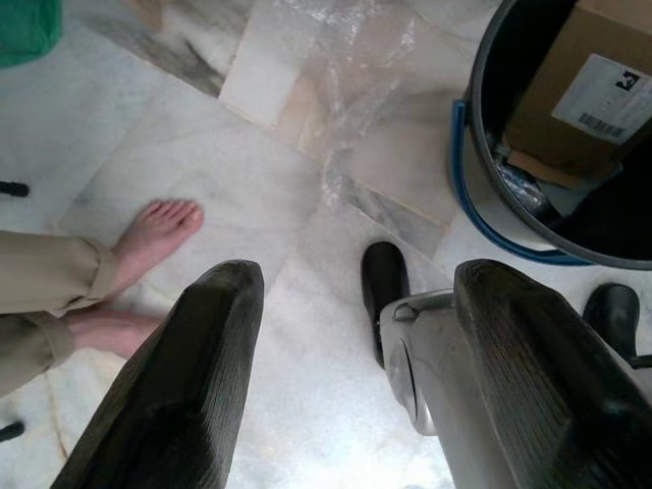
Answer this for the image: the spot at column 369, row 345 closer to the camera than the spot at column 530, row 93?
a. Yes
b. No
b.
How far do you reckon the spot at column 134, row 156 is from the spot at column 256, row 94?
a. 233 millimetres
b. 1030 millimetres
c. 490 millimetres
a.
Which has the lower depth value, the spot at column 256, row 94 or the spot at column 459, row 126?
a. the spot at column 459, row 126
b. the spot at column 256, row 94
a.
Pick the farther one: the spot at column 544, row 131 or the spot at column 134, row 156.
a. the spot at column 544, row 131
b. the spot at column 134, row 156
b.
